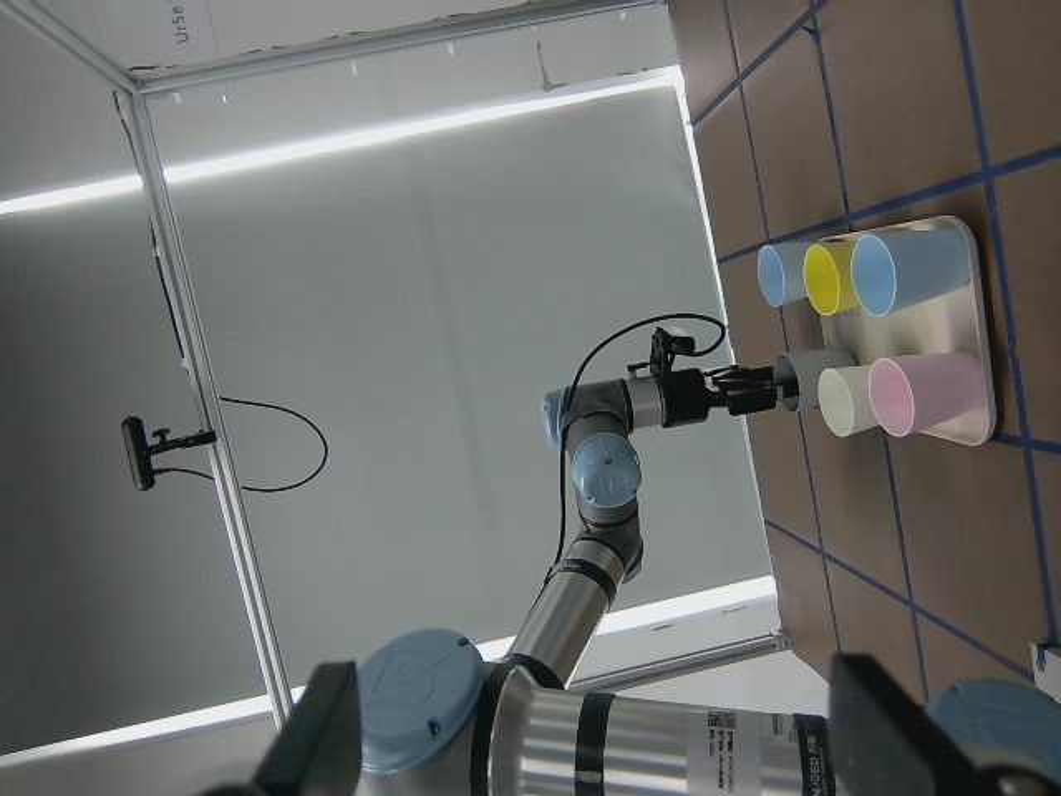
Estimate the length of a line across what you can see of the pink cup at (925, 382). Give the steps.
Physical size ≈ 6.5 cm
Opposite edges: (923, 355), (930, 425)
Size in pixels = √((930 - 923)² + (425 - 355)²) = 70 px
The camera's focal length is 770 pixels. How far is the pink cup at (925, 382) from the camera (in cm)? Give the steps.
Distance = focal length · physical size / size in pixels = 770 · 6.5 / 70 = 71.5 cm
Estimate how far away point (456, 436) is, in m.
1.904
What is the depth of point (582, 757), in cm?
55.4
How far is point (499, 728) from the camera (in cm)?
56.8
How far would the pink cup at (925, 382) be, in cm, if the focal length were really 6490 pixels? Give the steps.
Distance = focal length · physical size / size in pixels = 6490 · 6.5 / 70 = 602.6 cm
